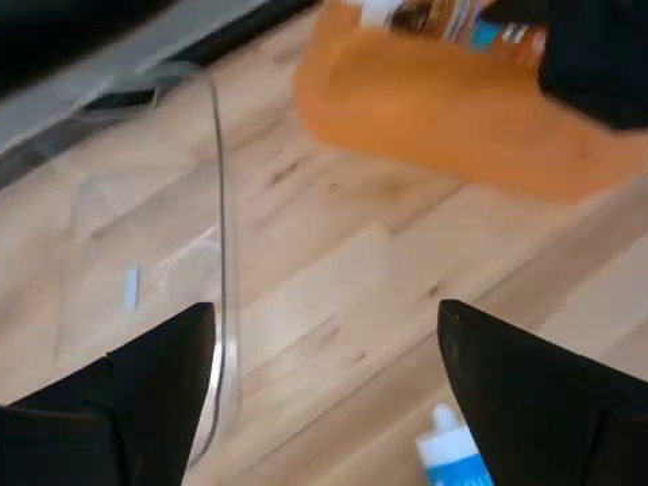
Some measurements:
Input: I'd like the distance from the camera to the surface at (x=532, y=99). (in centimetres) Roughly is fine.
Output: 40 centimetres
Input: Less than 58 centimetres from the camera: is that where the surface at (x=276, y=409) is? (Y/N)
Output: Y
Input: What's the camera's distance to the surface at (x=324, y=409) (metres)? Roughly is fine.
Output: 0.31 metres
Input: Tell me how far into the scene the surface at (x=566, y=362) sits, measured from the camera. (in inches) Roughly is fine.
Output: 3 inches
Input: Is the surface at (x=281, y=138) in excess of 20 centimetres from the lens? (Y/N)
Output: Y
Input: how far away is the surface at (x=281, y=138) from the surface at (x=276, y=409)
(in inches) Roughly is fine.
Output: 9 inches
